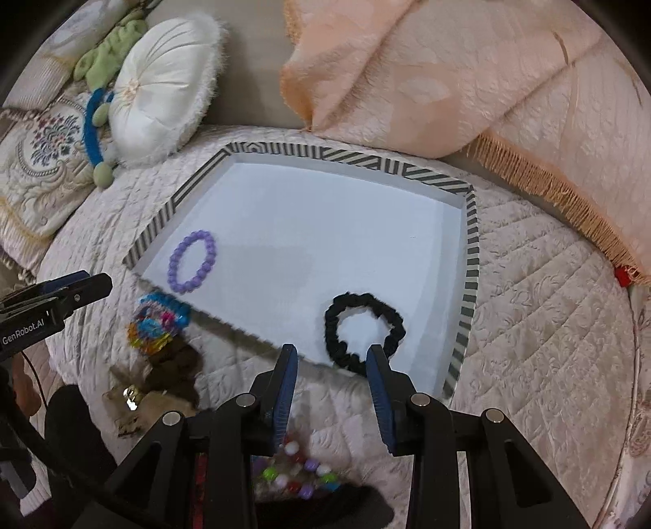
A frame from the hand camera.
The surface at (292, 250) and the surface at (213, 346): which of them is farther from the lens? -> The surface at (292, 250)
Distance of the surface at (522, 299) from the lens? -> 0.195 m
depth from camera for the surface at (375, 316) -> 0.197 m
